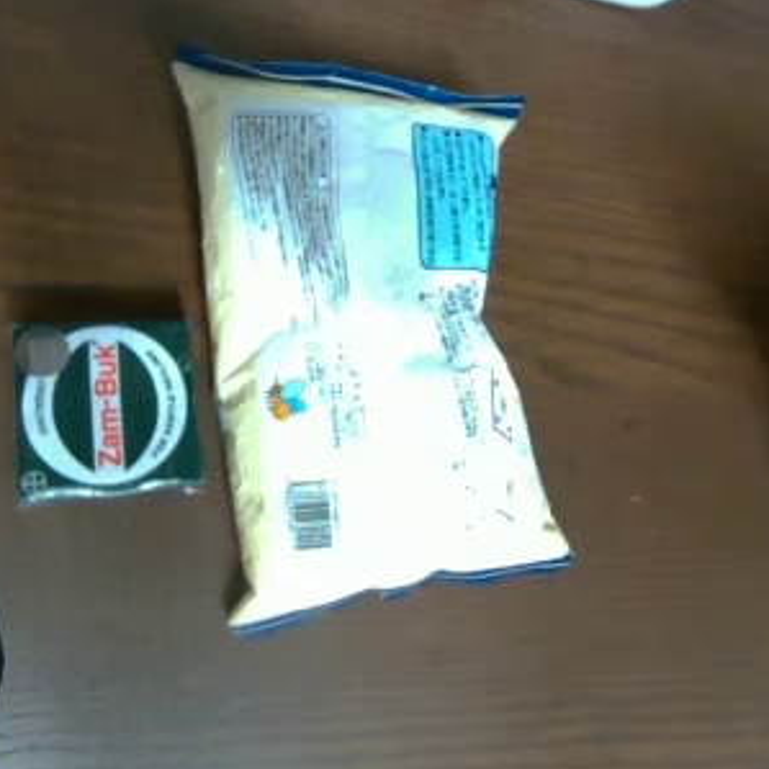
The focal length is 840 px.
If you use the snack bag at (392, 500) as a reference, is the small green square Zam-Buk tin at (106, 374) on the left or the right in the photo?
Left.
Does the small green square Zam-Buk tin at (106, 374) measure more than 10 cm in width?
No.
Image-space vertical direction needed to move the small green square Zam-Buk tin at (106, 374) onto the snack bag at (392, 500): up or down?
Down.
